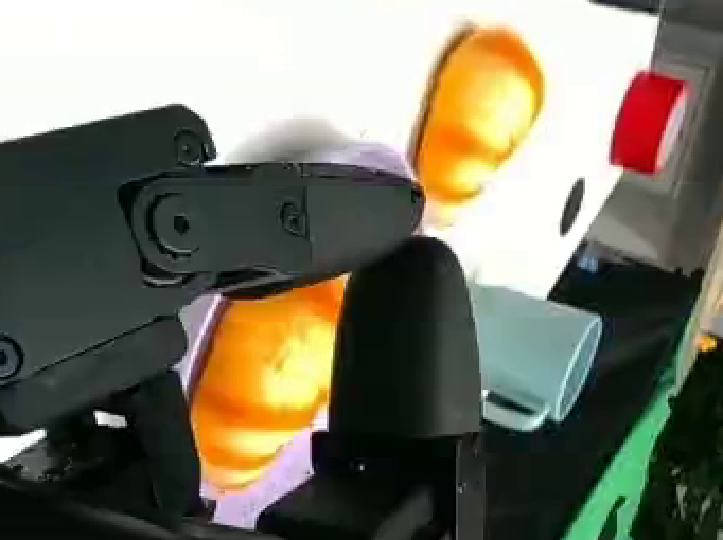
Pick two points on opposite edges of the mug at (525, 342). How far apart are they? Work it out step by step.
Real size: about 9.1 cm
Edges: (502, 424), (539, 298)
Size in pixels = sqrt((539 - 502)^2 + (424 - 298)^2) = 131 px
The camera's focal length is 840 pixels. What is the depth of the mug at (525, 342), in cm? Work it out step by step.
Depth = focal length * real size / size in pixels = 840 * 9.1 / 131 = 58.4 cm
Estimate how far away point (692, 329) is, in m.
1.241
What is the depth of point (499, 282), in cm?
65.7
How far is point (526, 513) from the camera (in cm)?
101.9
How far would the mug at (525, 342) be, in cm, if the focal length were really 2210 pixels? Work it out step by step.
Depth = focal length * real size / size in pixels = 2210 * 9.1 / 131 = 153.5 cm
